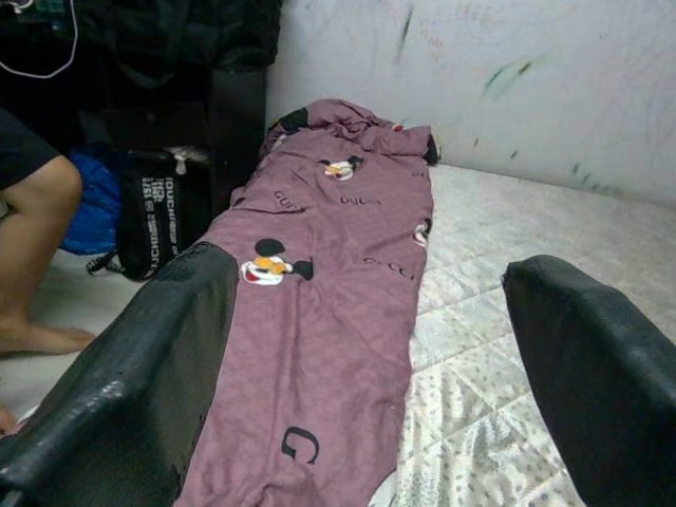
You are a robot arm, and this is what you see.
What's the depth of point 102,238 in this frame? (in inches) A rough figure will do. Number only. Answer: 50
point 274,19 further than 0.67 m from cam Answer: yes
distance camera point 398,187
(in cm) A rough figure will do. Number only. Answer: 101
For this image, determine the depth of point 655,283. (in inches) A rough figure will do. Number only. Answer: 34
